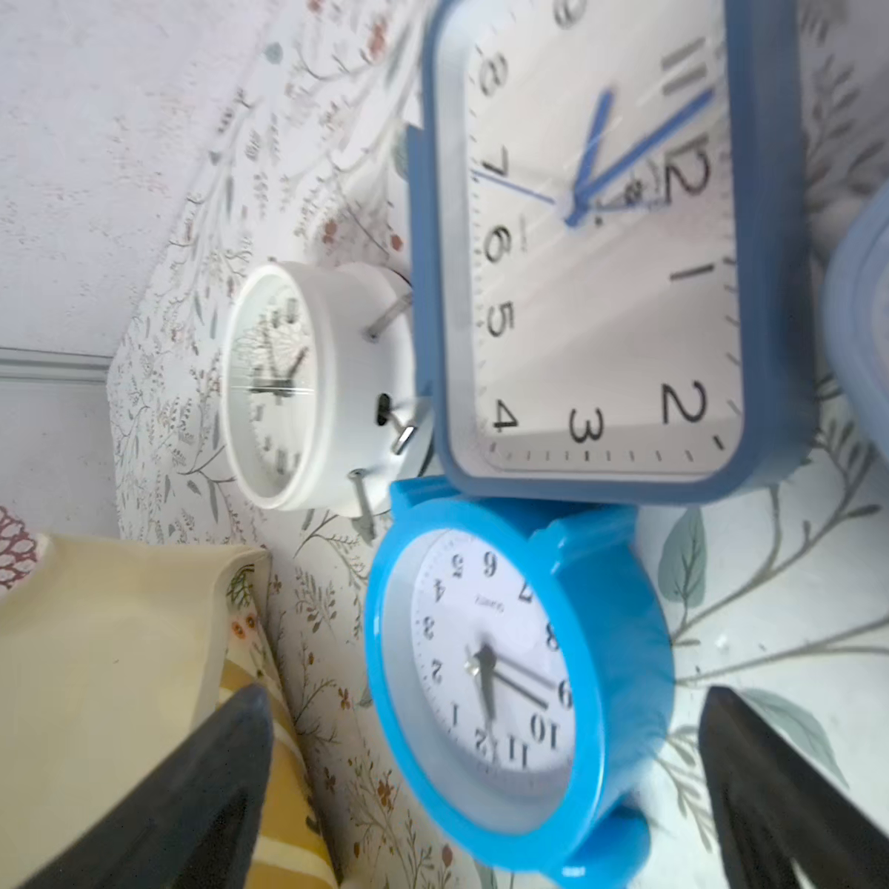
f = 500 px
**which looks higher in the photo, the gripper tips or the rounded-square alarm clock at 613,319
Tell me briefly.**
The rounded-square alarm clock at 613,319 is higher in the photo.

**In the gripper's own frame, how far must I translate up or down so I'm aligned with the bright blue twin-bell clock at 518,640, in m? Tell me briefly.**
It's 0.038 meters down.

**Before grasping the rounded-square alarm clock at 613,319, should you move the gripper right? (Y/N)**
Y

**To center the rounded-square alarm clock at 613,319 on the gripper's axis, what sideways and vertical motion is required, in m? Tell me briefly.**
You'd move 0.032 meters right and 0.055 meters up.

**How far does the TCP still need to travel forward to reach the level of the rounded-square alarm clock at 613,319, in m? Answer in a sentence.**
The rounded-square alarm clock at 613,319 lies ahead of the gripper tips, along the gripper axis, by 0.067 meters.

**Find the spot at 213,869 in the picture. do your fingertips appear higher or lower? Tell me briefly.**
The fingertips are higher in the picture.

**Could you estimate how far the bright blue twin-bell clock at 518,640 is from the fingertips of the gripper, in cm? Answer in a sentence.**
Right now, the bright blue twin-bell clock at 518,640 is 6.6 centimeters from the gripper tips.

